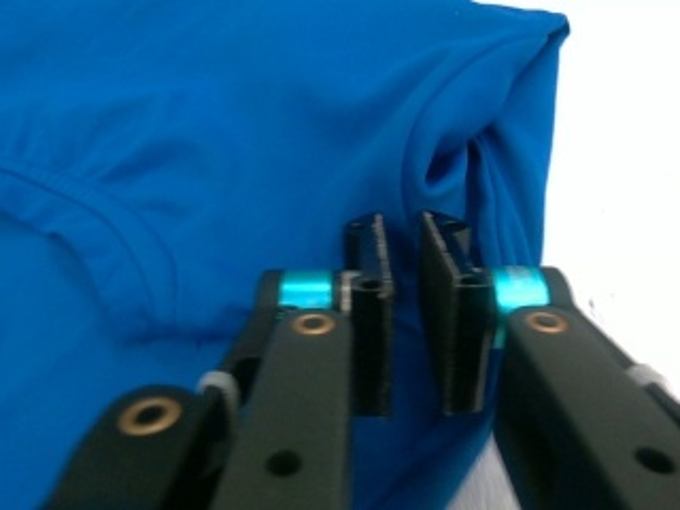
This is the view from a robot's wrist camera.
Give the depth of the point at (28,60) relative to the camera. Looks like 20.5 cm.
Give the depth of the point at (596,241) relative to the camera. Looks like 11.5 cm.
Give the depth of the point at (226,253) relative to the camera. Looks like 13.0 cm.
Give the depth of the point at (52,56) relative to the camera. Looks like 20.3 cm.
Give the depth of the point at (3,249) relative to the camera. Looks like 15.8 cm.
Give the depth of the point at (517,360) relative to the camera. Looks like 6.6 cm.
